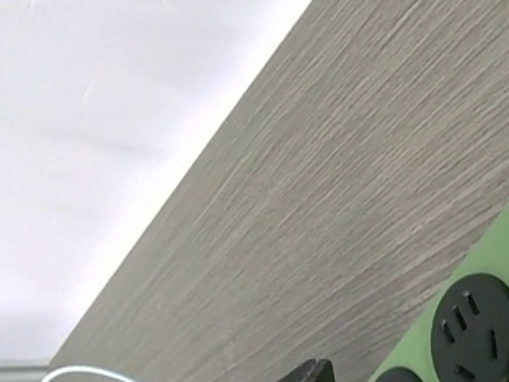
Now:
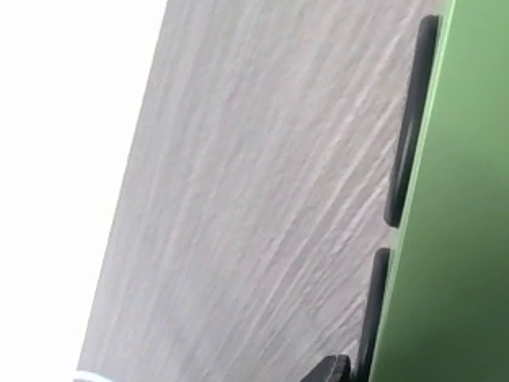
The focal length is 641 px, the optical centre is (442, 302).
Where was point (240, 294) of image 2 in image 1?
[292, 311]
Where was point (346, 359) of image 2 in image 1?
on the gripper
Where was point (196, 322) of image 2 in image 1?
[237, 318]
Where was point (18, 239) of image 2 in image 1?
[79, 191]
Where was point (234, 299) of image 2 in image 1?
[284, 313]
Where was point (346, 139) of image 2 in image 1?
[440, 221]
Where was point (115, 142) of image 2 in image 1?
[197, 130]
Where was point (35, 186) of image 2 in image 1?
[112, 151]
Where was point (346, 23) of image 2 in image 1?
[467, 127]
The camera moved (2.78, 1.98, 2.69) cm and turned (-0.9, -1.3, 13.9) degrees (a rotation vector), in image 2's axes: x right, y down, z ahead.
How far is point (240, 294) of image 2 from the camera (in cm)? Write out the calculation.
In image 1: (292, 311)
Lens distortion: small
Corrected for the turn = (292, 311) rotated by (0.9, 1.3, -13.9) degrees = (312, 335)
Parallax in x = 312 − 240 = 72 px
Pixels from centre = 312 − 442 = -130 px
Depth = (focal length × move right − pixels from centre × move ahead) ÷ parallax = (641 × 2.78 − (-130) × 2.69) ÷ 72 = (1781.98 − (-349.7)) ÷ 72 = 2131.68 ÷ 72 = 29.6 cm
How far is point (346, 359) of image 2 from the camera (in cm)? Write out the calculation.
In image 1: it moves with the camera, so can't triangulate
Depth ≈ 14.7 cm
